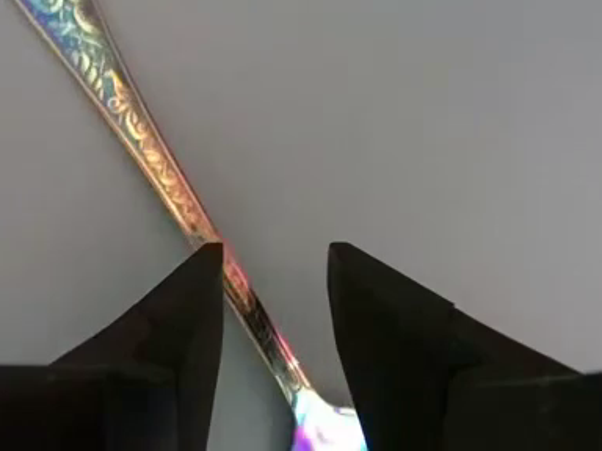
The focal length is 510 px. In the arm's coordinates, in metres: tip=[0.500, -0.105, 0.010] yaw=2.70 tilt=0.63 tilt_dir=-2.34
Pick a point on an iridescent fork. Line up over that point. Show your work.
Iridescent fork: pixel (132, 137)
Where the gripper would land: (262, 265)
Gap right in the picture ≈ -0.031 m
Gap up in the picture ≈ 0.028 m
Picture right, in the arm's axes = (cos(yaw), sin(yaw)) = (cos(2.70), sin(2.70)) = (-0.904, 0.427)
Picture up, in the arm's axes = (-sin(yaw), cos(yaw)) = (-0.427, -0.904)
Move = gap right × picture right + gap up × picture up = -0.031 × (-0.904, 0.427) + 0.028 × (-0.427, -0.904) = (0.016, -0.039) m
Goal = tip + move = (0.500, -0.105) + (0.016, -0.039) = (0.516, -0.144) m
Length of the move = √(0.016² + (-0.039)²) = 0.042 m
Already lined up (within 0.02 m)? 0.042 ≥ 0.02, so no
